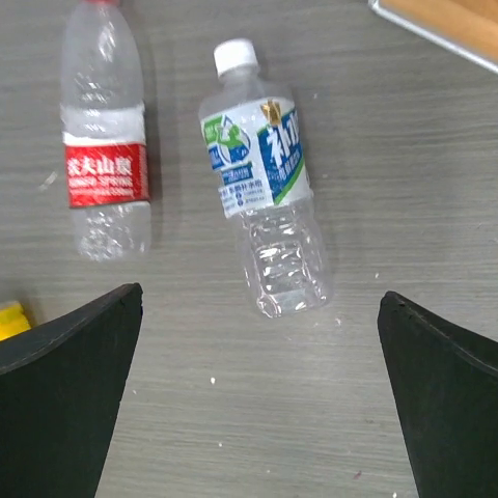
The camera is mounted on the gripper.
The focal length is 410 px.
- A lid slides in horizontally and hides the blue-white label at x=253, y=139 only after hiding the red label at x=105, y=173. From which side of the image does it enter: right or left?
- left
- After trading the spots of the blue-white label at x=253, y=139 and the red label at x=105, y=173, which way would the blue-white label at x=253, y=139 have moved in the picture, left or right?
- left
